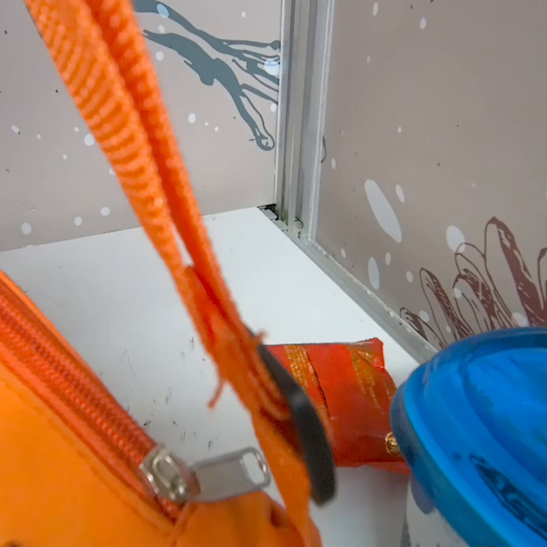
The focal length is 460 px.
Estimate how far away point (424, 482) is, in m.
0.135
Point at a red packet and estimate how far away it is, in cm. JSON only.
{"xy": [341, 375], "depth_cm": 26.8}
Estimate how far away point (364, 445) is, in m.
0.241
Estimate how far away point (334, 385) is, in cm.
26.3
